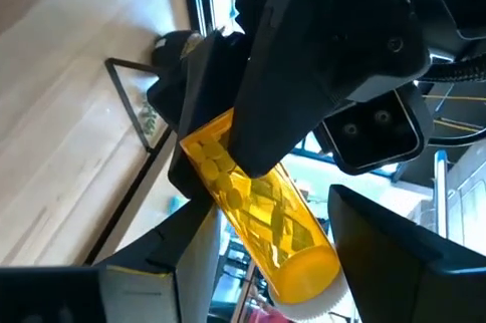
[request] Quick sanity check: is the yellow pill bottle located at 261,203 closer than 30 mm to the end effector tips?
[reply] Yes
